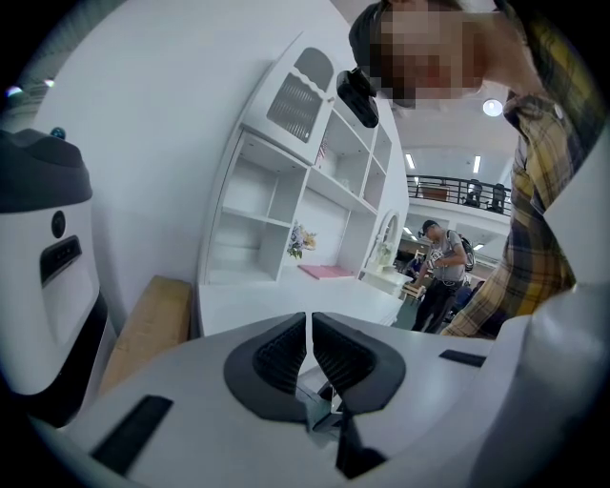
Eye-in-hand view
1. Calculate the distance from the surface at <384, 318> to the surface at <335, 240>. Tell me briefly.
Looks like 0.669m.
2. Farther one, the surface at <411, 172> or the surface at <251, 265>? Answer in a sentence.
The surface at <411, 172>, it's more distant.
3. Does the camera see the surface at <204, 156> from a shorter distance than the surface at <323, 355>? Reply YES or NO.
NO
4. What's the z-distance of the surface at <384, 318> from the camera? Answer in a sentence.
I'd estimate 0.520m.
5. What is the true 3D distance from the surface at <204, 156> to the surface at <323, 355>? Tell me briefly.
Looks like 0.683m.
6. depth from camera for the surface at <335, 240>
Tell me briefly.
1.087m or so.
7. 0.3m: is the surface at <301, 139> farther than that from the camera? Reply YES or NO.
YES
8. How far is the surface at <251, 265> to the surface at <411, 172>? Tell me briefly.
Roughly 6.500m in a straight line.
